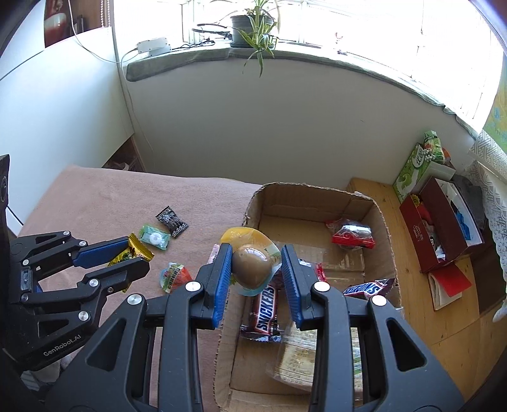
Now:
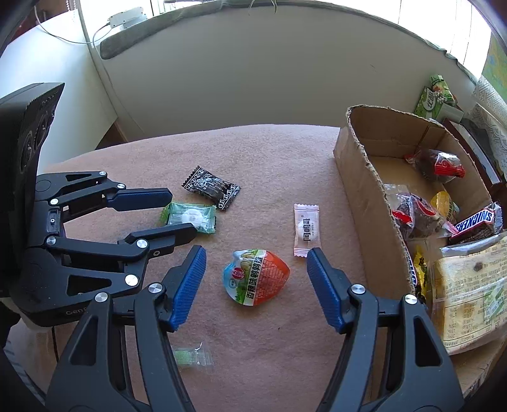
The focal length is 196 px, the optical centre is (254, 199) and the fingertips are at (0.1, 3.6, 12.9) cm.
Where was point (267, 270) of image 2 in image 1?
[180, 276]
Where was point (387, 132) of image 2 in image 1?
[306, 202]
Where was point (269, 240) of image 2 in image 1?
[192, 261]
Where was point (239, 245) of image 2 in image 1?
[175, 260]
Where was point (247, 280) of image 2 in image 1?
[169, 278]
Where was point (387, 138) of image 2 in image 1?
[307, 207]
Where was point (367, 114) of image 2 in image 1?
[282, 189]
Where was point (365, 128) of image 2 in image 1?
[283, 199]
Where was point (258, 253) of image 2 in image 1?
[179, 266]
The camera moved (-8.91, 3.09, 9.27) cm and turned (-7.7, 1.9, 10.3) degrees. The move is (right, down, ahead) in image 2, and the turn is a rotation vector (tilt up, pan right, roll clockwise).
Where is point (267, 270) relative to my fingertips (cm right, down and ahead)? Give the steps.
Same point in image 1: (180, 276)
Lens distortion: too large to triangulate
Depth by eye ~ 12.3 cm
Right of the camera ~ 0.8 cm
Down from the camera ~ 4.7 cm
Offset = (right, down, depth) - fingertips = (0.8, 4.7, 12.3) - (0.1, 3.6, 12.9) = (0.7, 1.1, -0.6) cm
Between the fingers? yes
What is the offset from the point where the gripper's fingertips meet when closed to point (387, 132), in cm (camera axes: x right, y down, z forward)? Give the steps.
Same point in image 1: (306, 202)
Lens distortion: too large to triangulate
Depth by eye ~ 17.1 cm
Right of the camera ~ 14.6 cm
Down from the camera ~ -7.4 cm
Offset = (right, down, depth) - fingertips = (14.6, -7.4, 17.1) - (0.1, 3.6, 12.9) = (14.5, -11.0, 4.2) cm
Between the fingers? no
